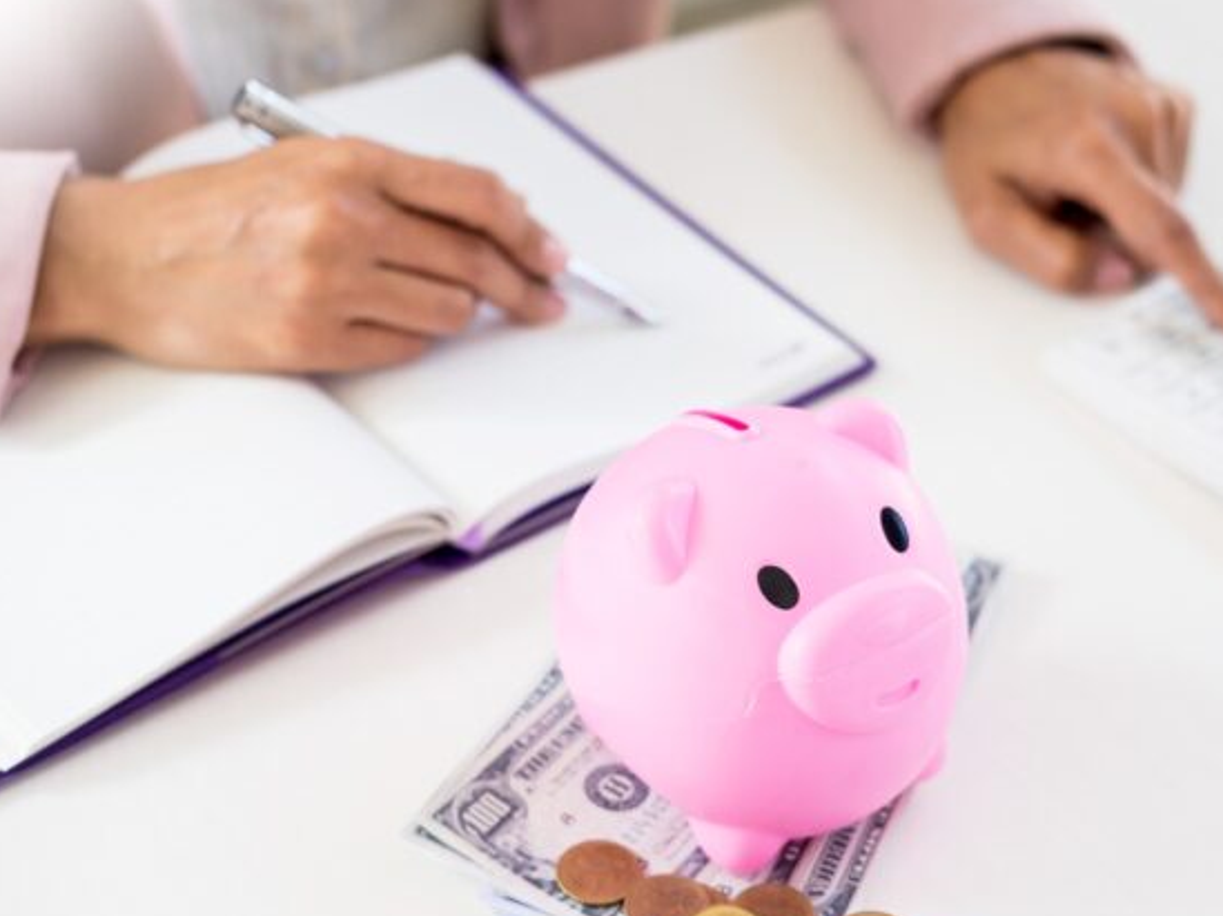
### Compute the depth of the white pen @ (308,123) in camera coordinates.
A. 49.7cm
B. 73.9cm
B

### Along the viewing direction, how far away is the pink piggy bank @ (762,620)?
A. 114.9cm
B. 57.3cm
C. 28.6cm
B

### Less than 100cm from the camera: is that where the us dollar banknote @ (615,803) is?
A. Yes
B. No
A

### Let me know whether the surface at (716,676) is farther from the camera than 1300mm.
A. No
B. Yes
A

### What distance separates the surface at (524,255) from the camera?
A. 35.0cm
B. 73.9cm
B

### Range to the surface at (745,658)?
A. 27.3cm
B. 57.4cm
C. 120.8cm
B

